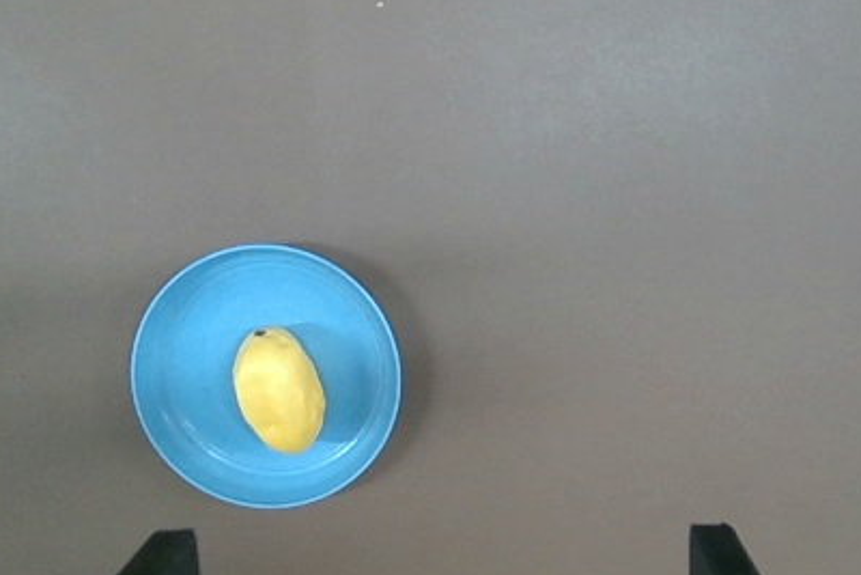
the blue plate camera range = 0.61 m
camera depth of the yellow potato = 0.57 m
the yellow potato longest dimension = 0.09 m
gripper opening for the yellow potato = 0.06 m
